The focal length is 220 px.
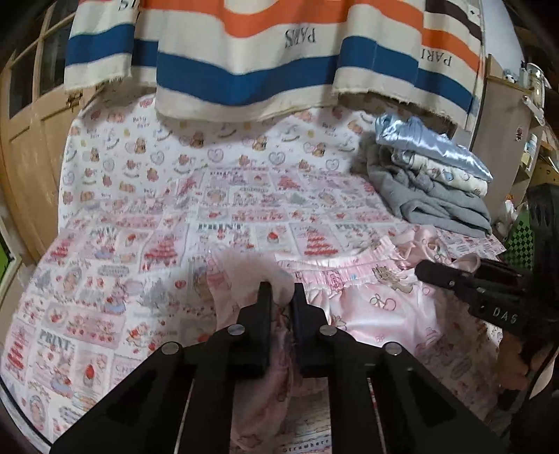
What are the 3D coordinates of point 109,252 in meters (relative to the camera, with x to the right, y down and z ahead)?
(-0.201, 0.023, 0.196)

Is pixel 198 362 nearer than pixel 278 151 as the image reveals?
Yes

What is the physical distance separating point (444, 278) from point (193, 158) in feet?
1.484

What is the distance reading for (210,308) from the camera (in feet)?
0.523

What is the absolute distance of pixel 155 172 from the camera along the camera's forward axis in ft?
1.304

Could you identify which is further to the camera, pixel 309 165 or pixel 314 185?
pixel 309 165

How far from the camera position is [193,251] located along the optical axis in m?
0.208

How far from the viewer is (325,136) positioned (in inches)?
16.44

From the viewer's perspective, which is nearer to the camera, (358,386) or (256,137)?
(358,386)

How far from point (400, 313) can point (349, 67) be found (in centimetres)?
35.5

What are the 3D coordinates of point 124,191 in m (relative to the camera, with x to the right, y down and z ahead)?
(-0.362, -0.097, 0.405)

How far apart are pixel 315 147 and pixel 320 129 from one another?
4.3 centimetres

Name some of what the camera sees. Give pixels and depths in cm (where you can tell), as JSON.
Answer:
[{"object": "wooden door", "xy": [28, 140]}, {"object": "striped blue-orange cloth", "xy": [262, 59], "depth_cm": 24.6}, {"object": "patterned bed sheet", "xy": [140, 217], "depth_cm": 25.5}]

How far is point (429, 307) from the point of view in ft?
0.450

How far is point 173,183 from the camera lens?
36.0cm

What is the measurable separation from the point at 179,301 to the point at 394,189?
360 mm

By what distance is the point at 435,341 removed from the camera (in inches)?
5.26

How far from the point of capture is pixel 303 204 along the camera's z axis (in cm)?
31.4
